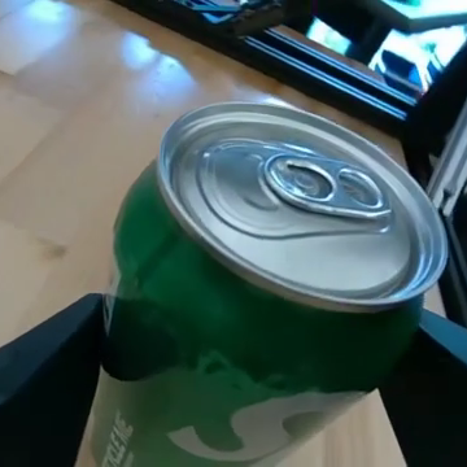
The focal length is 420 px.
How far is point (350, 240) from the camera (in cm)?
7.5
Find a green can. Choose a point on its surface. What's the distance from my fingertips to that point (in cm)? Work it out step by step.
Where the fingertips would meet: at (223, 311), depth ≈ 11.0 cm
Green can: at (279, 234), depth ≈ 7.2 cm
Forward = object depth − fingertip depth = 7.2 − 11.0 = -3.8 cm
Right of the fingertips ≈ 0.6 cm
Down from the fingertips ≈ -2.0 cm
Total distance = √(forward² + right² + down²) = √((-3.8)² + 0.6² + (-2.0)²) = 4.3 cm
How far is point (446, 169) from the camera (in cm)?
37.4
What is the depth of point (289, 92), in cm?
42.6
